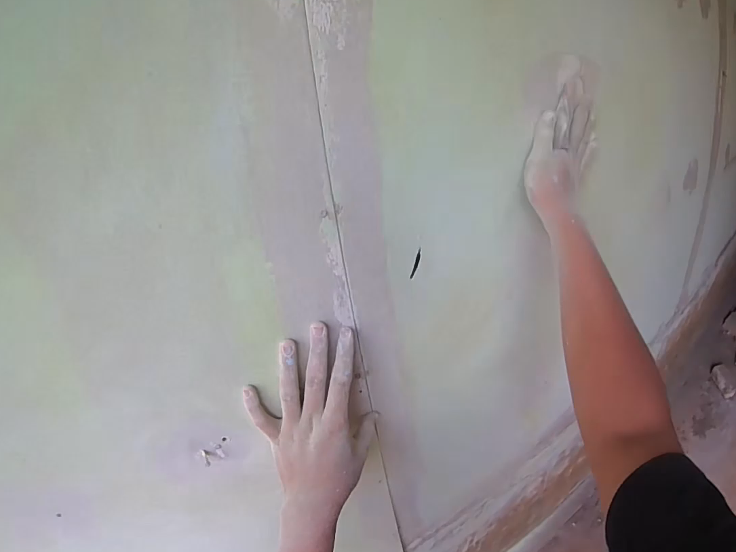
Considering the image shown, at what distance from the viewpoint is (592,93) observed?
44.4cm

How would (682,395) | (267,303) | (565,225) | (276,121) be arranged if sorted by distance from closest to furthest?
(276,121) → (267,303) → (565,225) → (682,395)

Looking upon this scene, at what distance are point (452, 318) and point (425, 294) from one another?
0.202 feet

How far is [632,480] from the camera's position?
25.2 cm

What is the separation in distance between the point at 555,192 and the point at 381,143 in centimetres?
19.5

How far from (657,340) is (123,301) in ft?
4.863

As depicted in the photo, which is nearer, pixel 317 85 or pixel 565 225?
pixel 317 85

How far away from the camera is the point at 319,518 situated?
33.8 centimetres

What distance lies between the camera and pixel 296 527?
1.103ft

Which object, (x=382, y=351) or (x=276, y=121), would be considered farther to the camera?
(x=382, y=351)

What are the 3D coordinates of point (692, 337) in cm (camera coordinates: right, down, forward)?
(196.9, 36.9, 194.8)

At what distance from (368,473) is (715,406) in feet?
6.887

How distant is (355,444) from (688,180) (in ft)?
3.279

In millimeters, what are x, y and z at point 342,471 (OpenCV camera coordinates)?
(-26, 186, 366)

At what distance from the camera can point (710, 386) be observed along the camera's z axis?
1.653 m

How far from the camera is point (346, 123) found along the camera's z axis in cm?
31.2

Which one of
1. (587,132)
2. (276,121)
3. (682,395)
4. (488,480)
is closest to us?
(276,121)

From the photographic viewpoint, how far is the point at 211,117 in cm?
25.6

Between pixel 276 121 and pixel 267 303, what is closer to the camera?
pixel 276 121

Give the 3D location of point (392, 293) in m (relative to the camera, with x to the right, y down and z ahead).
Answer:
(0.024, 0.017, 0.409)

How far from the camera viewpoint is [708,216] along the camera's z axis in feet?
3.395

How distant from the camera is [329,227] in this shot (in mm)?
341

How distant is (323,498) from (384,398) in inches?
5.81
